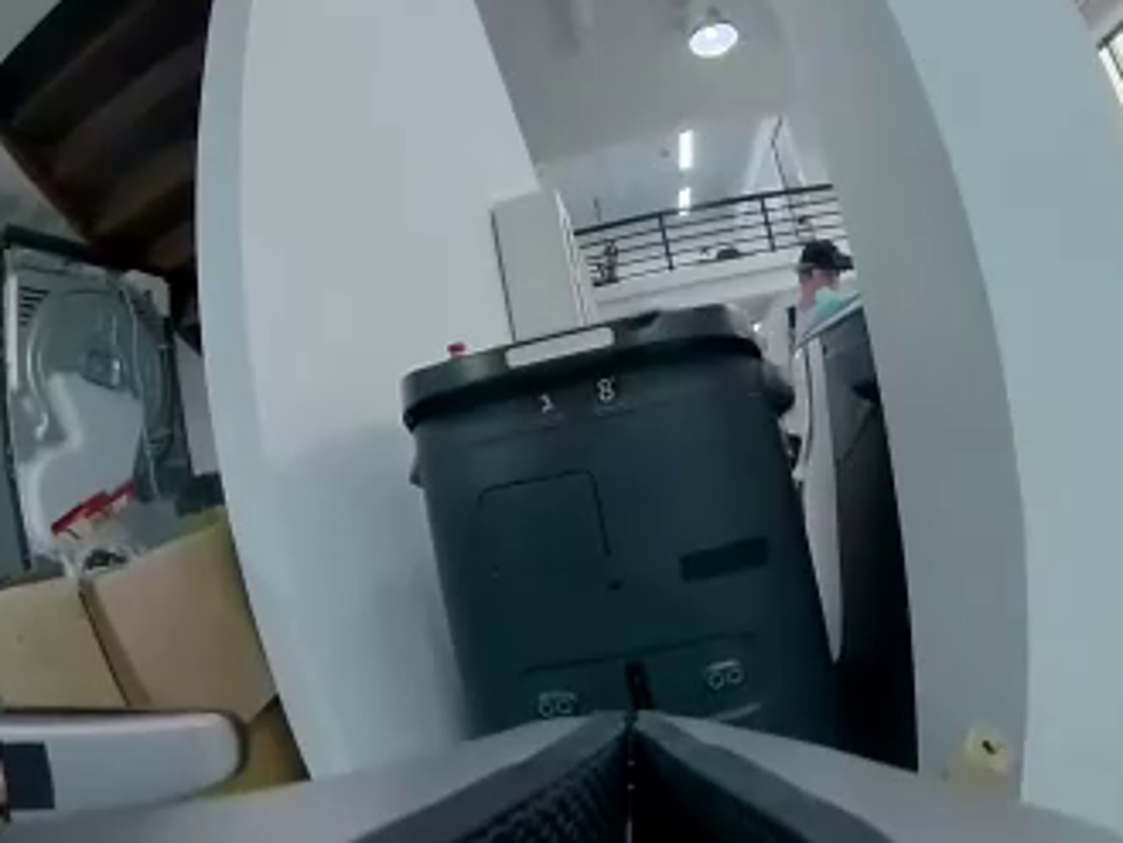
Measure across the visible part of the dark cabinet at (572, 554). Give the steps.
True span ≈ 51.1 cm
Edges: (439, 575), (799, 519)
Apparent span = sqrt((799 - 439)^2 + (575 - 519)^2) = 364 px
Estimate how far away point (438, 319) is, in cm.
123.2
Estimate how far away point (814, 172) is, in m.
5.504
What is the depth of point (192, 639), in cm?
50.6
